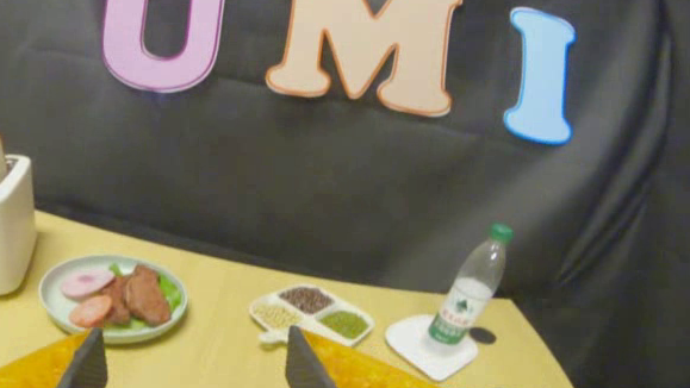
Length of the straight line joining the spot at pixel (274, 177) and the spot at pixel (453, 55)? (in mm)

454 millimetres

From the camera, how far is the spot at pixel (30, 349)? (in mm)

316 millimetres

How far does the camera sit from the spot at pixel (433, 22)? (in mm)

684 millimetres

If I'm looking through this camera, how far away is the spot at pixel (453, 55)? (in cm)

71 centimetres

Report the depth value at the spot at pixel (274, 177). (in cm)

76 centimetres

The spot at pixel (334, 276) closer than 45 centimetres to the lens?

no

